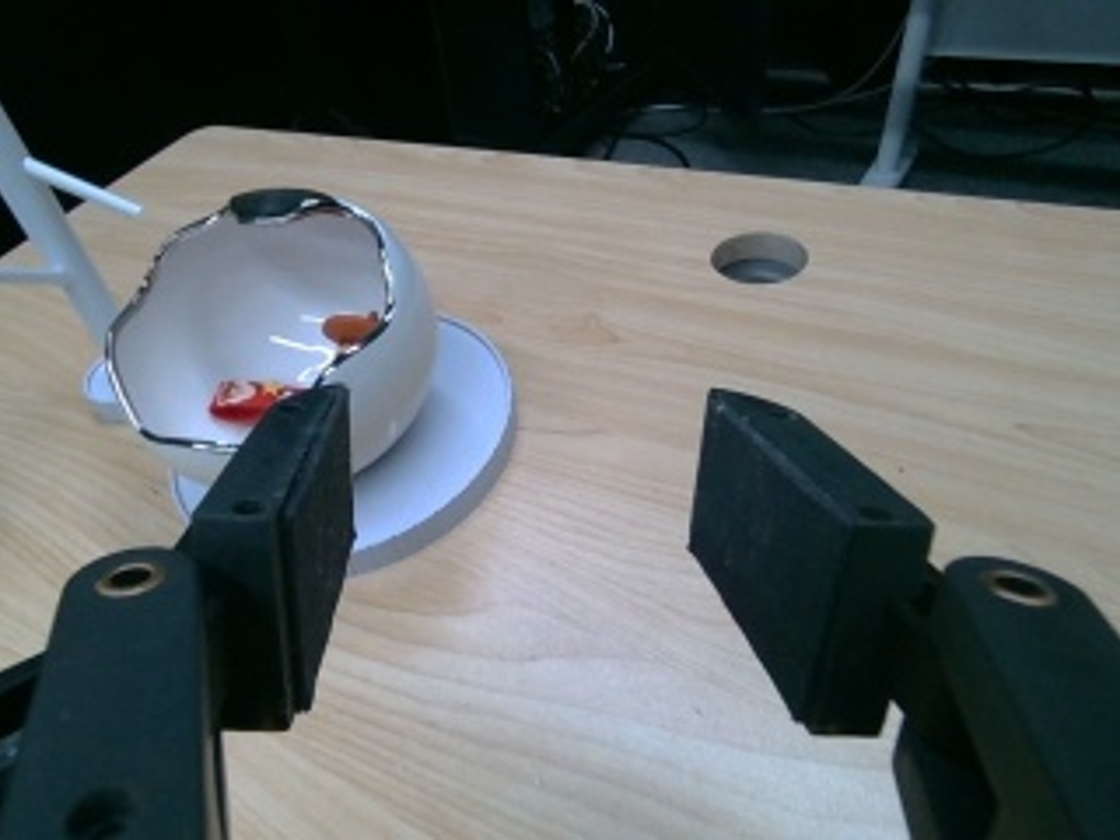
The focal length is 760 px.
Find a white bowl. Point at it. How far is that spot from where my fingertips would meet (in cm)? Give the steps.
Where the fingertips would meet: pixel (524, 464), depth: about 11.2 cm
White bowl: pixel (292, 260), depth: about 35.8 cm
Ahead = object depth - fingertip depth = 35.8 - 11.2 = 24.6 cm
Right of the fingertips: about -9.0 cm
Down from the fingertips: about -8.1 cm
Total distance = sqrt(ahead^2 + right^2 + down^2) = sqrt(24.6^2 + (-9.0)^2 + (-8.1)^2) = 27.4 cm
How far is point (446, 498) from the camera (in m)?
0.317
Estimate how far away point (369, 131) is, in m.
1.612
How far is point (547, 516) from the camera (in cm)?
31.8
